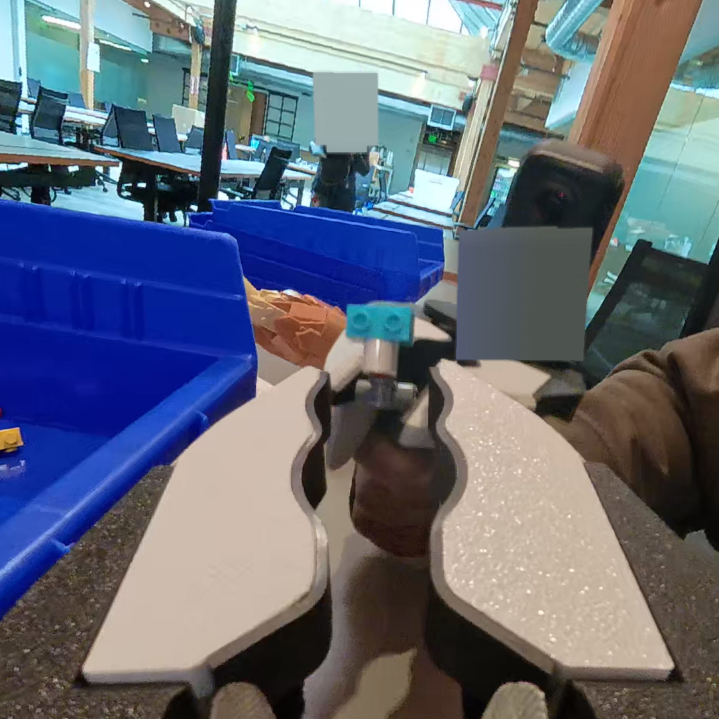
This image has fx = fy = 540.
Are the camera and the spot at pixel (347, 343) separated by more than 7 centimetres? Yes or no? Answer: Yes.
I want to know how far the spot at pixel (71, 171) is from the camera. Answer in cm. Leave out the unit. Answer: 281.1
From the camera, how far is the spot at pixel (174, 176) in cm? Leave out the unit. Answer: 450.7
I'd like the distance from the camera to the spot at pixel (80, 638). Answer in cm. Leave out the unit. Answer: 6.5
How far do you reckon the spot at pixel (71, 171) is from the spot at pixel (347, 343) in cm? Leave out the unit. Answer: 310.9
